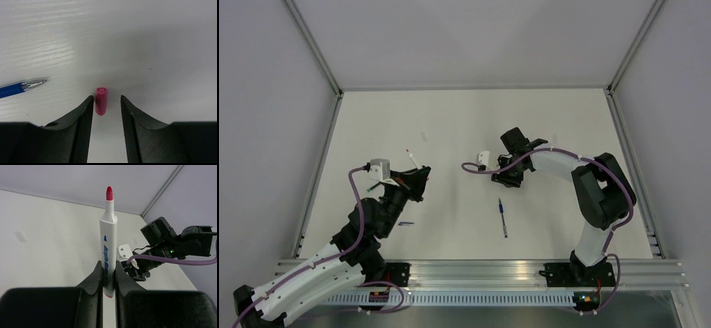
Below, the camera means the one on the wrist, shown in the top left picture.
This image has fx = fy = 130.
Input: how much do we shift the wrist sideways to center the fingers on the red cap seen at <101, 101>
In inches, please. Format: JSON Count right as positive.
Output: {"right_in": -0.2}
